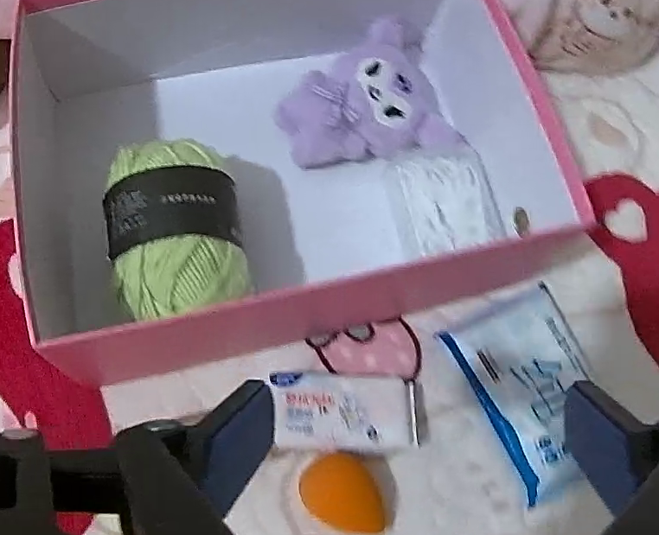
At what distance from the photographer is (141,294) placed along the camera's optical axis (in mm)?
308

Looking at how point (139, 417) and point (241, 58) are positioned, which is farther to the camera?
point (241, 58)

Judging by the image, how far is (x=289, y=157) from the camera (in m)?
0.42

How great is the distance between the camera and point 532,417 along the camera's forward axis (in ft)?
1.19

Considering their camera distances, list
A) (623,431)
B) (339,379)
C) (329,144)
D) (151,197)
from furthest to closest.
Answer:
1. (329,144)
2. (339,379)
3. (151,197)
4. (623,431)

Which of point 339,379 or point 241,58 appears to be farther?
point 241,58

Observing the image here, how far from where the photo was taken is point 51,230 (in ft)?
1.12

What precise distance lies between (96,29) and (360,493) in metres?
0.31

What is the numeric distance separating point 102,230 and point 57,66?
0.363ft

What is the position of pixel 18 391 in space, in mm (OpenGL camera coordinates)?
(-183, -73, -341)

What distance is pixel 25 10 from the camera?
0.32 m

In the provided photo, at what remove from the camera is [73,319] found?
349mm

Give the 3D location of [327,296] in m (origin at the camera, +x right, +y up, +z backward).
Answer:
(-0.001, -0.013, -0.300)

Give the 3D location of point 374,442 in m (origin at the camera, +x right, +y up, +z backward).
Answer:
(0.023, -0.096, -0.346)

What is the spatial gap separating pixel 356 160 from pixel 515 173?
10.6cm

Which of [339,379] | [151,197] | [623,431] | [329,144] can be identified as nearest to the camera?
[623,431]

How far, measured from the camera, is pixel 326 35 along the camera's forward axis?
431 millimetres

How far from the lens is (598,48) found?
0.47m

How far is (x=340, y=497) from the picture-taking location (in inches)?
12.79

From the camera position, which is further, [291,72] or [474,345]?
[291,72]

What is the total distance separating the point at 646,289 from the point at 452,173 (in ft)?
0.55

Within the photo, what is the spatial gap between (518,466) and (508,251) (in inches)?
5.40

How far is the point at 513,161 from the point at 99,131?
0.27m
